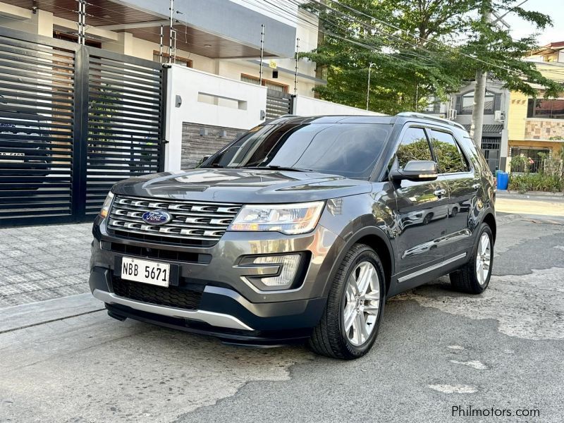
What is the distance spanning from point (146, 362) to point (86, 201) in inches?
215

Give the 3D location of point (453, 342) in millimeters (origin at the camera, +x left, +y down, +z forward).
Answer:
(-1315, 1007, 4703)

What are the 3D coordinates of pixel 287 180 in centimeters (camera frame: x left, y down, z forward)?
(-4, -21, 421)

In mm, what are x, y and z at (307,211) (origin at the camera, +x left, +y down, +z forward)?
(-156, -2, 3822)

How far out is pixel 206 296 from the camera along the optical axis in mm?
3658

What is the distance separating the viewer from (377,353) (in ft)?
14.4

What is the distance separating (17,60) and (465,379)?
22.9 feet

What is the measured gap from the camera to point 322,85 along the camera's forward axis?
24.9 metres

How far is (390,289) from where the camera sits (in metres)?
4.63

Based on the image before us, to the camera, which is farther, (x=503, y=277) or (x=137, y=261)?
(x=503, y=277)

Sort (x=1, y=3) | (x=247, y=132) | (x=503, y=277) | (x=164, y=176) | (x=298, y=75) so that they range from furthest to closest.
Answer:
(x=298, y=75) > (x=1, y=3) > (x=503, y=277) > (x=247, y=132) > (x=164, y=176)

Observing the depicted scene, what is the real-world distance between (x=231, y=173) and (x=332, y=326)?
139cm

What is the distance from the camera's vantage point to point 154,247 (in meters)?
3.84

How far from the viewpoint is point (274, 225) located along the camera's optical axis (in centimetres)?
373

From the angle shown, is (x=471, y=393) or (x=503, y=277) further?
(x=503, y=277)

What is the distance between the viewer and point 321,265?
379 cm

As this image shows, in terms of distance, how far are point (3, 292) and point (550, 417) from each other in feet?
14.9

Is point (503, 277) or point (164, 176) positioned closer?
point (164, 176)

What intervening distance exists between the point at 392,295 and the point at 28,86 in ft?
20.5

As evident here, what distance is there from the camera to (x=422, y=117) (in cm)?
564

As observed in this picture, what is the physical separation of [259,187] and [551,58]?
54.0 m

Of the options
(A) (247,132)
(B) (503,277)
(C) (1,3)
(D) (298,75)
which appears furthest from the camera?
(D) (298,75)

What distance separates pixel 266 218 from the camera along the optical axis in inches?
147
